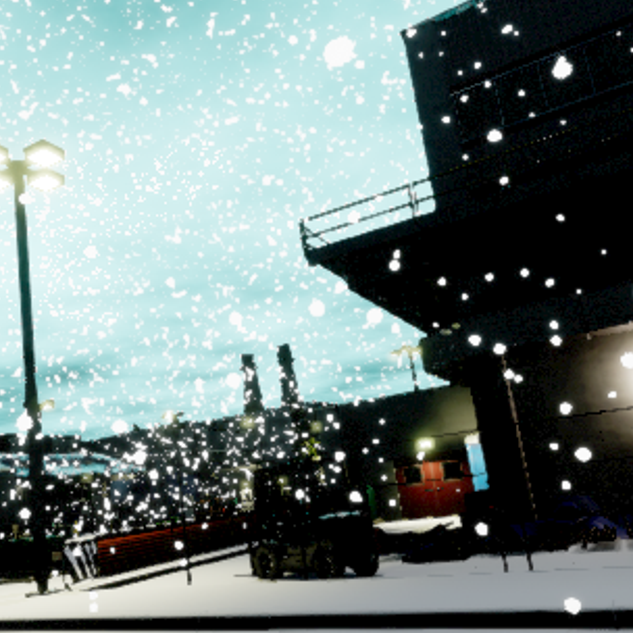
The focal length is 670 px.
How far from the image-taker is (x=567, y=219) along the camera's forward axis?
18873 millimetres

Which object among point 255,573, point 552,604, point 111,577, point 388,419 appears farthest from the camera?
point 388,419

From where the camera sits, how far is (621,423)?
17675 mm

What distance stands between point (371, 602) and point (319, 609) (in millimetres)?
719

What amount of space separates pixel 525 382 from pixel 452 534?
5686 millimetres

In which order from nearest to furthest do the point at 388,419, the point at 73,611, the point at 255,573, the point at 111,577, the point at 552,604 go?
the point at 552,604 < the point at 73,611 < the point at 255,573 < the point at 111,577 < the point at 388,419

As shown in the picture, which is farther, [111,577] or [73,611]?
[111,577]

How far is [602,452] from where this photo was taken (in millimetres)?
17703

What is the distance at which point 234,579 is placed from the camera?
13.5m

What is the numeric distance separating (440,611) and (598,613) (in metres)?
1.58

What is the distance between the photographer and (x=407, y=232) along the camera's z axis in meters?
17.3

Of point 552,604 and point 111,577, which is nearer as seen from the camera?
point 552,604

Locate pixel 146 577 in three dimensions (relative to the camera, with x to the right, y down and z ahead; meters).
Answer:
(-4.11, 6.30, 15.14)

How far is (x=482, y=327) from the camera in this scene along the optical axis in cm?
1808

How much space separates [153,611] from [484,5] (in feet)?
63.2

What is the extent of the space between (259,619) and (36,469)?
7546mm

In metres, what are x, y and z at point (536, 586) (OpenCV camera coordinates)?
(2.69, 3.42, 8.59)

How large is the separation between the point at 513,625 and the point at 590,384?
11963 mm

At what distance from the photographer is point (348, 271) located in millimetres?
20526

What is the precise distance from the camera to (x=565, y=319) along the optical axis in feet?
56.9

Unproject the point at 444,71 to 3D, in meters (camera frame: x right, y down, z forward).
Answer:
(3.58, -7.13, 21.07)

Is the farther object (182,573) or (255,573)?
(182,573)

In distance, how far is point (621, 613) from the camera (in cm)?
692
